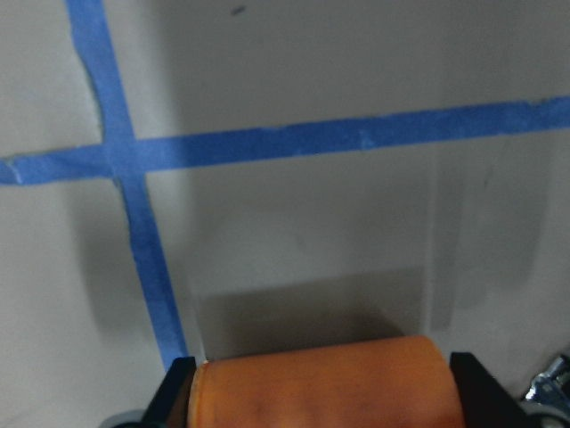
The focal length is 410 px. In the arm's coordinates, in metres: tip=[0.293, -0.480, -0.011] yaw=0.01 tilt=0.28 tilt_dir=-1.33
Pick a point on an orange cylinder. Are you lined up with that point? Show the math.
Orange cylinder: at (388, 382)
Going straight down, the gripper lands at: (319, 363)
Error right in the image ≈ 0.017 m
Error up in the image ≈ 0.019 m, after correcting for the viewing angle (in raw pixels, the point is below the landing spot)
Image right, in the arm's axes = (cos(yaw), sin(yaw)) = (cos(0.01), sin(0.01)) = (1.000, 0.010)
Image up, in the arm's axes = (-sin(yaw), cos(yaw)) = (-0.010, 1.000)
Move = error right × image right + error up × image up = 0.017 × (1.000, 0.010) + 0.019 × (-0.010, 1.000) = (0.017, 0.019) m
Target = tip + move = (0.293, -0.480) + (0.017, 0.019) = (0.310, -0.461) m
Distance to move = √(0.017² + 0.019²) = 0.025 m
Lined up (within 0.02 m)? 0.025 ≥ 0.02, so no
